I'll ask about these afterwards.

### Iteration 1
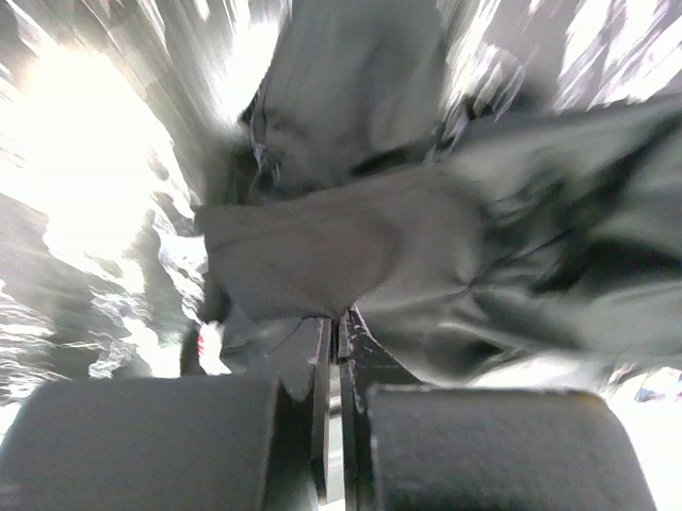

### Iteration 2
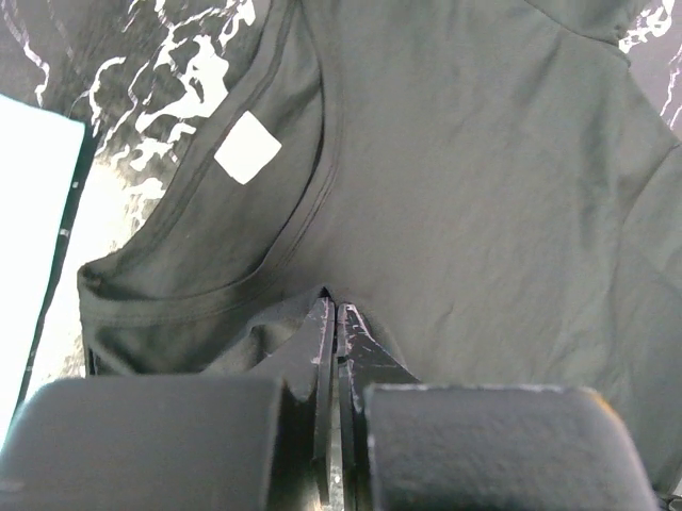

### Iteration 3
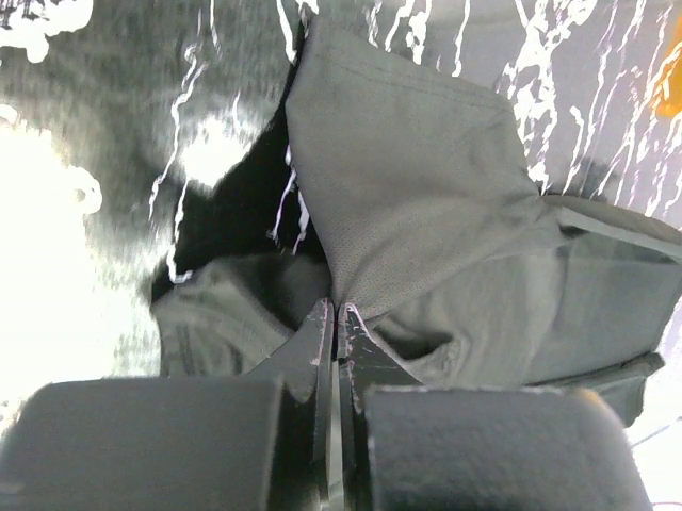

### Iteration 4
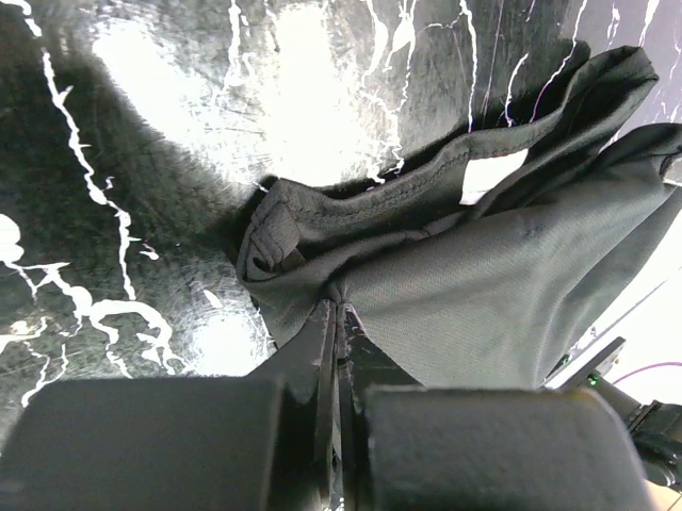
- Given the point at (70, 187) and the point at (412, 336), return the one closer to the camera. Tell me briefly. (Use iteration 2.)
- It's the point at (70, 187).
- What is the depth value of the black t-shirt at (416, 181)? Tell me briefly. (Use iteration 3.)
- The black t-shirt at (416, 181) sits about 23.8 cm away.
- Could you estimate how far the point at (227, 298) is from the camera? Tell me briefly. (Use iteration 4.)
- Depth: 14.4 cm.
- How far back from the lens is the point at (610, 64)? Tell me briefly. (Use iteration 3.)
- Its depth is about 29.7 cm.
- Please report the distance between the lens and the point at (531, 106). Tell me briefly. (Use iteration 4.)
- About 19.5 cm from the camera.
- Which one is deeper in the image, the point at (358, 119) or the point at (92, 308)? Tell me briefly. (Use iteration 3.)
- The point at (358, 119) is more distant.
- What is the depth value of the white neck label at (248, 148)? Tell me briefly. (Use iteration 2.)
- The depth is 23.3 cm.
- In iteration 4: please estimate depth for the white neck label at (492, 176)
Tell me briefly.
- 18.7 cm from the camera.
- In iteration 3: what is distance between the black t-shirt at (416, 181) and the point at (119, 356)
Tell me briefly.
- approx 17.9 cm
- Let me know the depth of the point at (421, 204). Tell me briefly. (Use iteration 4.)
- It's about 17.4 cm away.
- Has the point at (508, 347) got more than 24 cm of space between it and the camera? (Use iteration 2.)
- yes
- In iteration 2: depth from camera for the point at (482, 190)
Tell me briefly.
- 29.5 cm from the camera.
